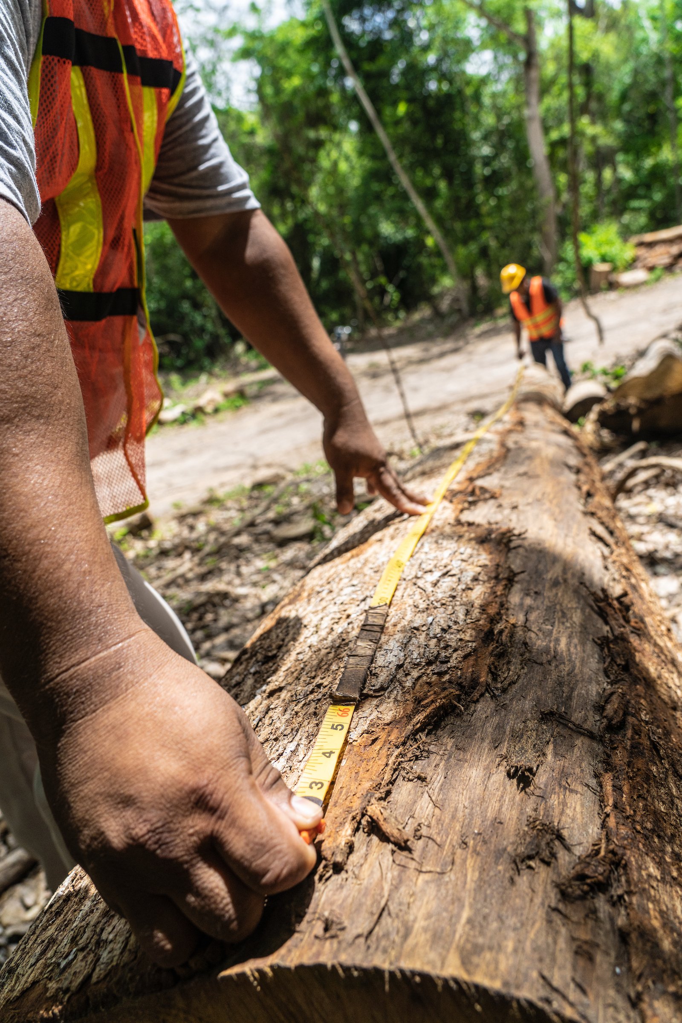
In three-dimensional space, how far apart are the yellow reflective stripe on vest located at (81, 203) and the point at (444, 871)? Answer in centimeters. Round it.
82 centimeters
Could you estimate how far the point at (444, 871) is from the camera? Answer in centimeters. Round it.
66 centimeters
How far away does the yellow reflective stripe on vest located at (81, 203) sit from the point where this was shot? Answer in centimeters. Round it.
92 centimeters
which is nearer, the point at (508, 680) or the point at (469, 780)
The point at (469, 780)
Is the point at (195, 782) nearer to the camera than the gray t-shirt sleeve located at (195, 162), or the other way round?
The point at (195, 782)
